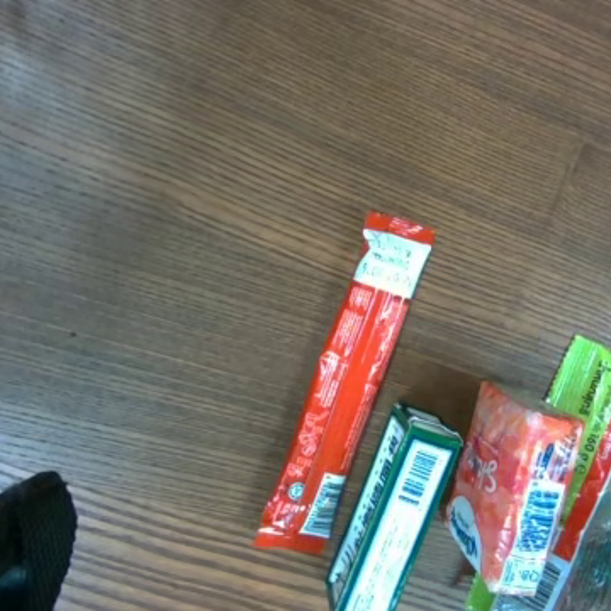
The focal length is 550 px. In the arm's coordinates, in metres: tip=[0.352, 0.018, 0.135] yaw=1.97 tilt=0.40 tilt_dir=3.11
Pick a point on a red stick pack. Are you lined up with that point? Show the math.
Red stick pack: at (353, 362)
Going straight down, the gripper lands at: (286, 351)
Error right in the image ≈ 0.029 m
Error up in the image ≈ -0.004 m
Image right, in the arm's axes = (cos(yaw), sin(yaw)) = (cos(1.97), sin(1.97)) = (-0.389, 0.921)
Image up, in the arm's axes = (-sin(yaw), cos(yaw)) = (-0.921, -0.389)
Move = error right × image right + error up × image up = 0.029 × (-0.389, 0.921) + (-0.004) × (-0.921, -0.389) = (-0.008, 0.028) m
New position = tip + move = (0.352, 0.018) + (-0.008, 0.028) = (0.344, 0.046) m
Length of the move = √((-0.008)² + 0.028²) = 0.029 m
Lined up (within 0.02 m)? 0.029 ≥ 0.02, so no
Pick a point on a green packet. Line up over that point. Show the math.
Green packet: at (413, 464)
Going straight down, the gripper lands at: (286, 351)
Error right in the image ≈ 0.049 m
Error up in the image ≈ -0.041 m
Image right, in the arm's axes = (cos(yaw), sin(yaw)) = (cos(1.97), sin(1.97)) = (-0.389, 0.921)
Image up, in the arm's axes = (-sin(yaw), cos(yaw)) = (-0.921, -0.389)
Move = error right × image right + error up × image up = 0.049 × (-0.389, 0.921) + (-0.041) × (-0.921, -0.389) = (0.019, 0.061) m
New position = tip + move = (0.352, 0.018) + (0.019, 0.061) = (0.371, 0.079) m
Length of the move = √(0.019² + 0.061²) = 0.064 m
Already lined up (within 0.02 m)? 0.064 ≥ 0.02, so no
